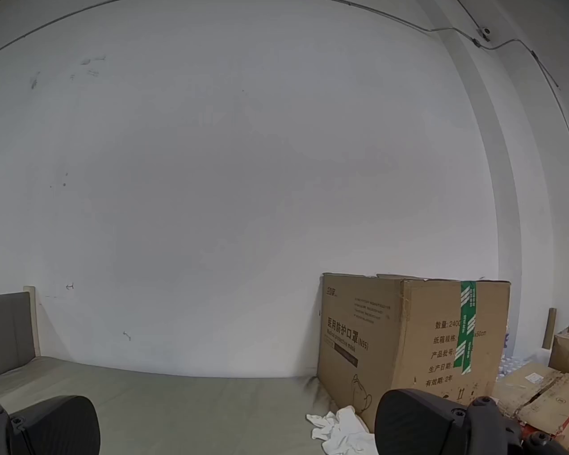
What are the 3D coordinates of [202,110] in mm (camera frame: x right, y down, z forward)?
(-397, -628, 1205)

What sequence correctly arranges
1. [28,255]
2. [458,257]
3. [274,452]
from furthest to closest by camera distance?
[458,257] > [28,255] > [274,452]

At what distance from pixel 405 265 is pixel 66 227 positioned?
5.886 feet

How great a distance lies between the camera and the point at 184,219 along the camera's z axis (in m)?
1.102

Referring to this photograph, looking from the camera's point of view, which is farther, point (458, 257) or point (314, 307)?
point (458, 257)

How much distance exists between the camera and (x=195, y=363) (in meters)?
1.000

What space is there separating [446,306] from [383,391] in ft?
0.949

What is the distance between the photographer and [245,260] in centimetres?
112.4

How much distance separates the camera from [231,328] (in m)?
1.062

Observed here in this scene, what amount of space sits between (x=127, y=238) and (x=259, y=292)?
679 mm

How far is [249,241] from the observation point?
3.745 ft

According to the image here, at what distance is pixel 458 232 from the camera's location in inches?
53.65

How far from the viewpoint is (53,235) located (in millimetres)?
955

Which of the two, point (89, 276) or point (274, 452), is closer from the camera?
point (274, 452)

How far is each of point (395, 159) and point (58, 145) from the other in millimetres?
1919

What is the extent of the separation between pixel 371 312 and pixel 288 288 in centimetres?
49.1

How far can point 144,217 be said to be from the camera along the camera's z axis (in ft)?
3.506

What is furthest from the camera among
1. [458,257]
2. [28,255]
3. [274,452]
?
[458,257]

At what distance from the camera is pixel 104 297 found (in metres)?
0.968

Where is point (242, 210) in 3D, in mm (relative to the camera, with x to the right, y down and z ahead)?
(-191, -78, 1157)

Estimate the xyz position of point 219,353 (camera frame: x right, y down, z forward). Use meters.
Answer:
(-0.288, 0.572, 1.031)

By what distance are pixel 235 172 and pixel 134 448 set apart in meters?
1.155
